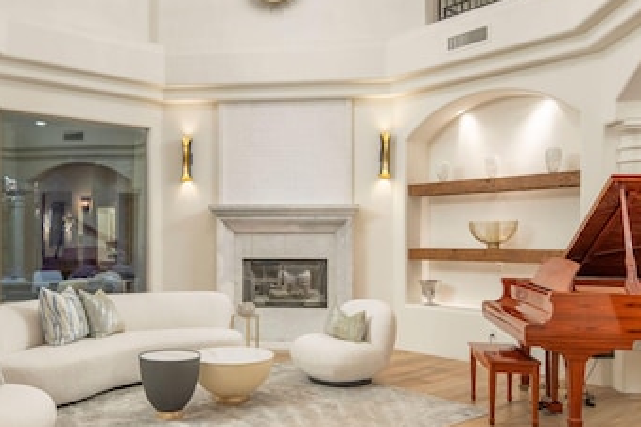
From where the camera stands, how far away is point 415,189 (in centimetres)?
793

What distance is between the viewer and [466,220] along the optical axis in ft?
25.9

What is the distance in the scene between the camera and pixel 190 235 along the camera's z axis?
8.09m

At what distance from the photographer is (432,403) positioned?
18.0 feet

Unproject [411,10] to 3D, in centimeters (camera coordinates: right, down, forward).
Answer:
(102, -232, 793)

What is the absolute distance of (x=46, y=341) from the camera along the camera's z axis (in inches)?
222

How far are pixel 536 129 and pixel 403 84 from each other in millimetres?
1486

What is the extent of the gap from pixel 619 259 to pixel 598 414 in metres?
1.14

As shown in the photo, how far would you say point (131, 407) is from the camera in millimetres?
5174

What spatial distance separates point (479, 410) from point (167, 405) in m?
2.27

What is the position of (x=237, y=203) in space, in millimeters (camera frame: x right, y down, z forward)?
(-970, -125, 7983)

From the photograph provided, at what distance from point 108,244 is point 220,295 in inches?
67.8

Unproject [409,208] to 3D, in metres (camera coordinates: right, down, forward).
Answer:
(0.98, -0.06, 7.98)

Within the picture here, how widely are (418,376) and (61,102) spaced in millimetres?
4554

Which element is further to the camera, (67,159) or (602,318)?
(67,159)

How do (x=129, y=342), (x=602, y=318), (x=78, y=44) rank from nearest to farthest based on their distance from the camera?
1. (x=602, y=318)
2. (x=129, y=342)
3. (x=78, y=44)

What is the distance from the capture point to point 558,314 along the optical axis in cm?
463

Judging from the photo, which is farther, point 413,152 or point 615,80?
point 413,152

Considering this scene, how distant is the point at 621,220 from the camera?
16.1 feet

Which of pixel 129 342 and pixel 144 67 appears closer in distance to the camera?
pixel 129 342

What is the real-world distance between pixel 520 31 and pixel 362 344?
326 cm

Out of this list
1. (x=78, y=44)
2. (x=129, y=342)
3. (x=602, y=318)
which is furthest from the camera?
(x=78, y=44)

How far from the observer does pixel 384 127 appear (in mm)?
8050
